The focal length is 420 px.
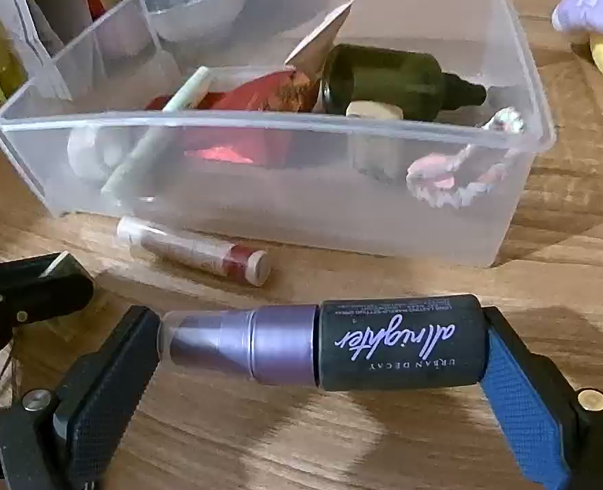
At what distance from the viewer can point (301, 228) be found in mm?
181

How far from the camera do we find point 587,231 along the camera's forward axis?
166mm

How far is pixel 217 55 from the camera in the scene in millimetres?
294

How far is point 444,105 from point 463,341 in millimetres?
158

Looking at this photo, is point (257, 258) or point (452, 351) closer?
point (452, 351)

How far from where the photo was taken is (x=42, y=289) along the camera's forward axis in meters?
0.15

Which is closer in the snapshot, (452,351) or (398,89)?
(452,351)

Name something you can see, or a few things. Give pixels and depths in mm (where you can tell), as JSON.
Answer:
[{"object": "purple-and-black spray bottle", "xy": [329, 344], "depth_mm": 103}, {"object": "clear plastic bin", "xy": [513, 35]}]

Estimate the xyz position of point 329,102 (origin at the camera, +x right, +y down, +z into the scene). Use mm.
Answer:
(14, -69, 198)

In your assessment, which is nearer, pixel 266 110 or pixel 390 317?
pixel 390 317

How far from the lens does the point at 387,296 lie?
17.0 centimetres

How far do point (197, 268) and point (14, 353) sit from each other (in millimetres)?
114

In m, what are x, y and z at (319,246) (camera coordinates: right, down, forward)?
(0.008, 0.001, 0.189)

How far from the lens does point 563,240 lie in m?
0.17

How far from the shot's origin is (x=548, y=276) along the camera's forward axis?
6.27 inches

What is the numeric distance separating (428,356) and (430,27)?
0.714 feet

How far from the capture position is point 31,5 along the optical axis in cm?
24.5

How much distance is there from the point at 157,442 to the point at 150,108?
220mm
